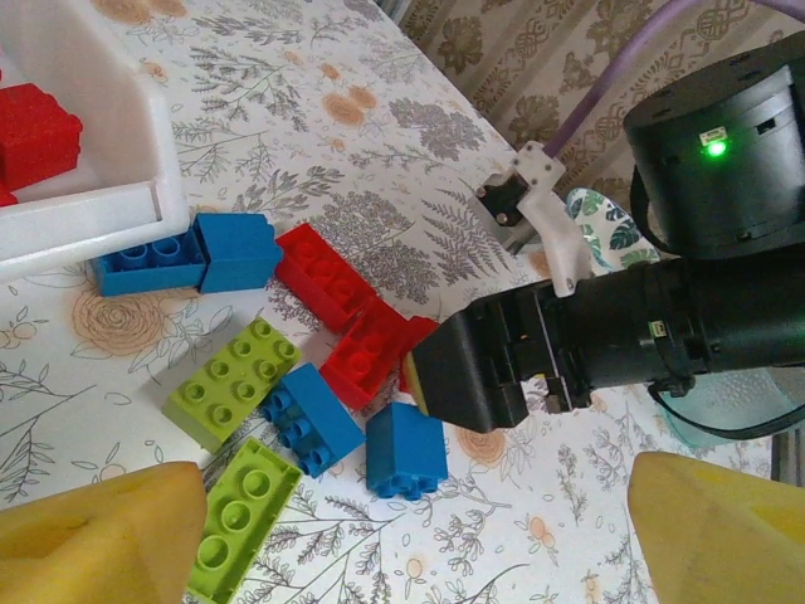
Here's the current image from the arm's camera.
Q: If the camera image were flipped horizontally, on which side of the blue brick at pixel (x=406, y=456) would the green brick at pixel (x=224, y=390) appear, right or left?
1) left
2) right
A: 2) right
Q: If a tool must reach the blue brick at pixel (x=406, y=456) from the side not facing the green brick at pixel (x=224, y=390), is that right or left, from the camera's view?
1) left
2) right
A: 2) right
